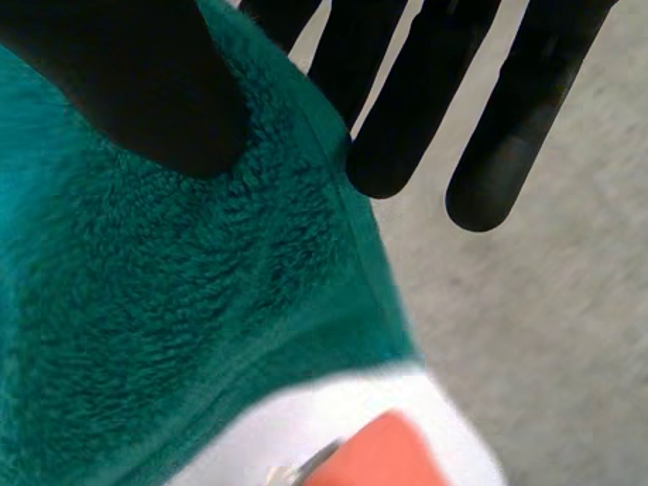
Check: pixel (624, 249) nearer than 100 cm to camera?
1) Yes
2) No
1
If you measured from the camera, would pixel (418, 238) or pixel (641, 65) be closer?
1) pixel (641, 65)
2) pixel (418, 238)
1
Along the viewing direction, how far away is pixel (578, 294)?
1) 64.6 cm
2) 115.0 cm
1
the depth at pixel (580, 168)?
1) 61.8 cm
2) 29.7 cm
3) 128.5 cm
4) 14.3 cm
1
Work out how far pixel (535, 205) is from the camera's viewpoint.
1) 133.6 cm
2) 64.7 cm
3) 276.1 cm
2
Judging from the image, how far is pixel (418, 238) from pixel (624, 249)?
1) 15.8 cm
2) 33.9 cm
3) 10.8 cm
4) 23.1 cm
4
